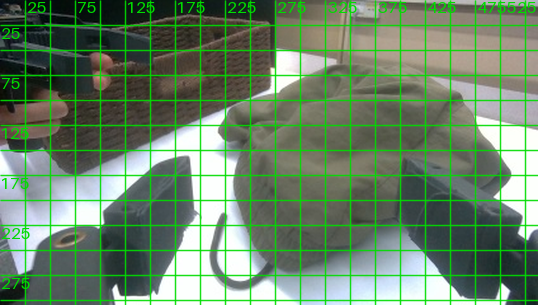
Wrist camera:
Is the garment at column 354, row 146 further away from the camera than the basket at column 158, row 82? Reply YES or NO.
NO
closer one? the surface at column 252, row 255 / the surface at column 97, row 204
surface at column 252, row 255
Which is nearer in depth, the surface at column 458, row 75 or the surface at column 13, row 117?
surface at column 13, row 117
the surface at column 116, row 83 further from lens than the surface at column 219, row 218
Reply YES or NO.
YES
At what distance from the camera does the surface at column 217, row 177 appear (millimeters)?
337
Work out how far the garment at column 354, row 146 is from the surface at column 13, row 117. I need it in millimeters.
261
